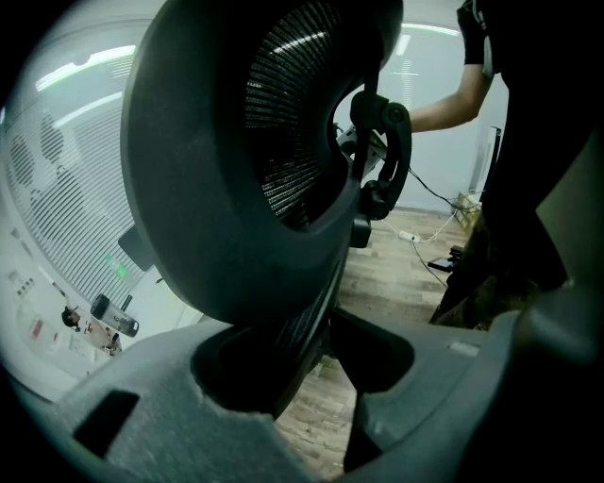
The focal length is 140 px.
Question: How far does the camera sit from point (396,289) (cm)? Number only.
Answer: 99.0

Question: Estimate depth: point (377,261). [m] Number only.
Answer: 1.228

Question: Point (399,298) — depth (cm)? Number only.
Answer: 92.8

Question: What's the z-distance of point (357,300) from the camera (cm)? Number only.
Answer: 101.5

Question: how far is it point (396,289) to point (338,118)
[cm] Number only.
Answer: 181.0

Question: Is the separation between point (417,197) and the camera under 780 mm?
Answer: no

